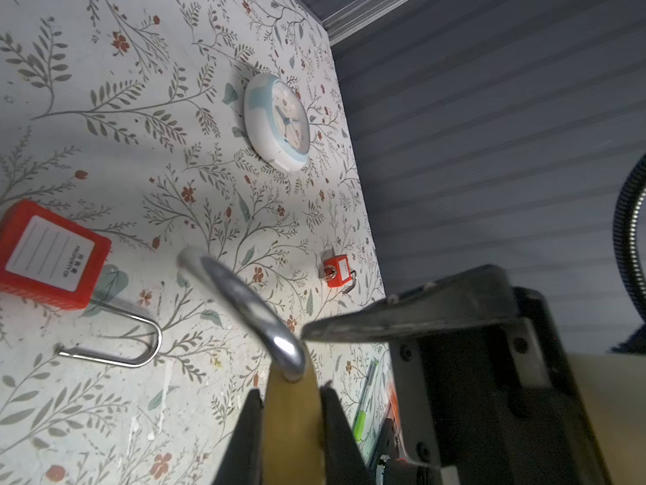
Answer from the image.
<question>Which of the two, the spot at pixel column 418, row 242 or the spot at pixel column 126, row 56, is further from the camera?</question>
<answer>the spot at pixel column 418, row 242</answer>
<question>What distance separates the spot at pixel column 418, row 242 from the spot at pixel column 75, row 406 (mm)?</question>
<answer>roughly 656 mm</answer>
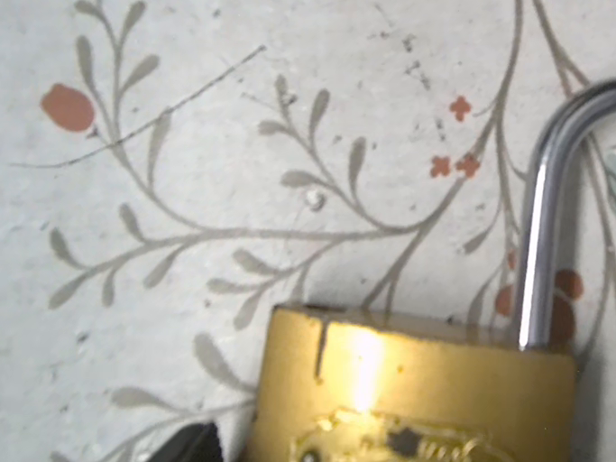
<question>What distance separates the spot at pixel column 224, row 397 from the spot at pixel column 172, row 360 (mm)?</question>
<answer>roughly 11 mm</answer>
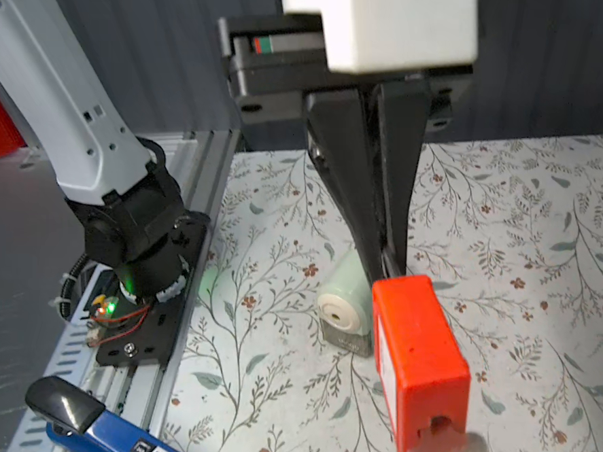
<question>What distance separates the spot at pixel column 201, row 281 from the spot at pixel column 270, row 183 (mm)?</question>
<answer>roughly 180 mm</answer>
